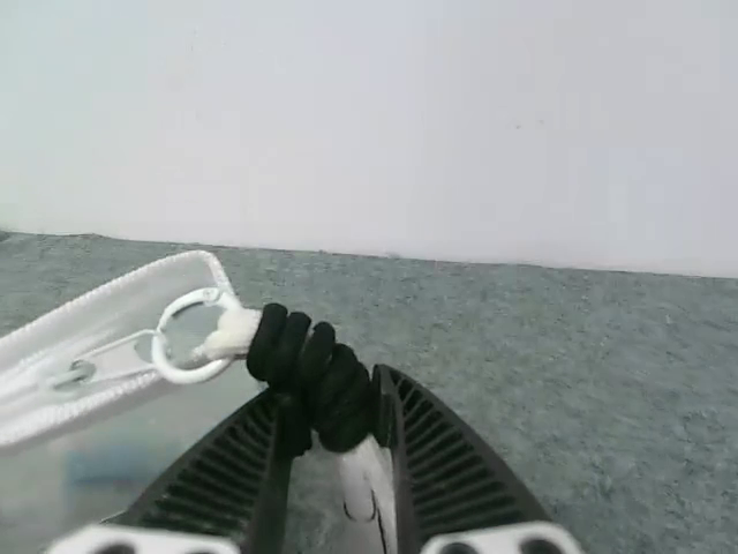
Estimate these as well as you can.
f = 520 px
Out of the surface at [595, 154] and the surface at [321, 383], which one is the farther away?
surface at [595, 154]
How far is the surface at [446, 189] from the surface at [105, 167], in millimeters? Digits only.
324
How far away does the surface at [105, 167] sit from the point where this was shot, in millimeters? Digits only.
497
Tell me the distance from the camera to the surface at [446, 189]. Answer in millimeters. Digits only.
471
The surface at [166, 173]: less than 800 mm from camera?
Yes.
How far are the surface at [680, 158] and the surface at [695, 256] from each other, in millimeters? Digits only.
101
